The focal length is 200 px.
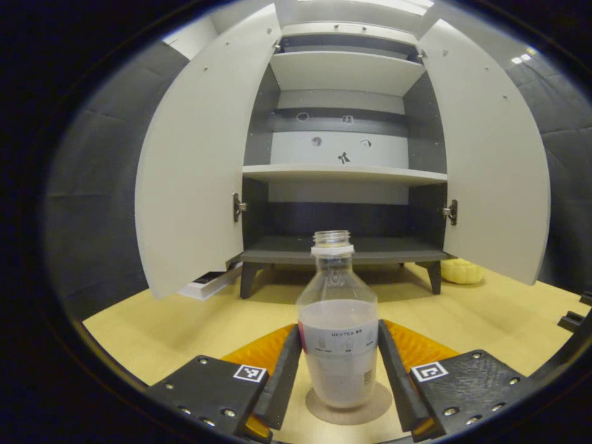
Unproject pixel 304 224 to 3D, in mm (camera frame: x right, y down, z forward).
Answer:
(27, 10, 649)

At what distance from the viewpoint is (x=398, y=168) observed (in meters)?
0.630

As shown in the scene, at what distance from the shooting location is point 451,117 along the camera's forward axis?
0.291 m

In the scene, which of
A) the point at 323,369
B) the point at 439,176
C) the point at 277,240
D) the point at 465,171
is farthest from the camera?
the point at 277,240

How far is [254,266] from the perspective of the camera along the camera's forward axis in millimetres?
437

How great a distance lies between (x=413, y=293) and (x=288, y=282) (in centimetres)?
34.4

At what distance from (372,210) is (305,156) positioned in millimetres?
317

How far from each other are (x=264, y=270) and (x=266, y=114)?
22.61 inches

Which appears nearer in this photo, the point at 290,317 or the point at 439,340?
the point at 439,340

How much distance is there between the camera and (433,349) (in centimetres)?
7.0

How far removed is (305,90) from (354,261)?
29.06 inches

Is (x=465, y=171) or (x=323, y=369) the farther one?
(x=465, y=171)

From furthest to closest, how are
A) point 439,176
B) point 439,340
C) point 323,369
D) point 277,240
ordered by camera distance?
1. point 277,240
2. point 439,176
3. point 439,340
4. point 323,369

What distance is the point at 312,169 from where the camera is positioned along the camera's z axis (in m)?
0.388

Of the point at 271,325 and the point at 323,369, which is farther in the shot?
the point at 271,325

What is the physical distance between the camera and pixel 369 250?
0.433m

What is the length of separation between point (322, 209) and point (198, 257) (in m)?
0.446

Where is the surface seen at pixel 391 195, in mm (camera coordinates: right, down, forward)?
(316, -102, 599)

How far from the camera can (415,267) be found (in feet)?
1.920

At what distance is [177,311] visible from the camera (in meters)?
0.349

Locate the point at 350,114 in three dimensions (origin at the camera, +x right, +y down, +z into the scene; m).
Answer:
(0.185, -0.466, 0.624)

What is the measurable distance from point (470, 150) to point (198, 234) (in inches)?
20.58

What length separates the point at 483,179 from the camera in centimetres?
22.8
